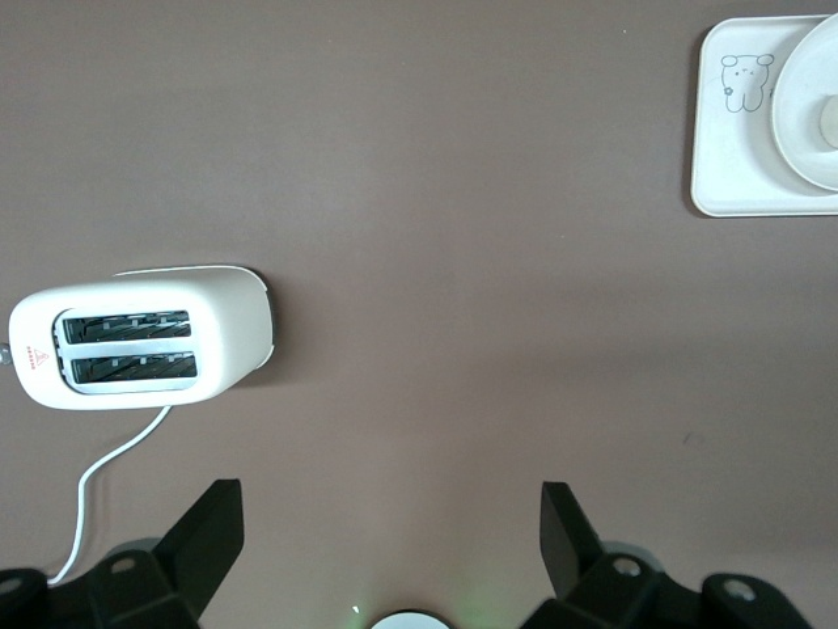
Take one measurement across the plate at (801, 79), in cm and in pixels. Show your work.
Real size ≈ 15.5 cm
Edges: (804, 37), (804, 178)
Apparent size = 178 − 37 = 141 px
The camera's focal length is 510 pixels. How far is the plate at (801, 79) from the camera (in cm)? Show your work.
Distance = focal length × real size / apparent size = 510 × 15.5 / 141 = 56.1 cm
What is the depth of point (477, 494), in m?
0.690
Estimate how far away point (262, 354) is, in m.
0.616
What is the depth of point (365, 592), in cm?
72.0
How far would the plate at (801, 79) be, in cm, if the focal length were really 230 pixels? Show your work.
Distance = focal length × real size / apparent size = 230 × 15.5 / 141 = 25.3 cm
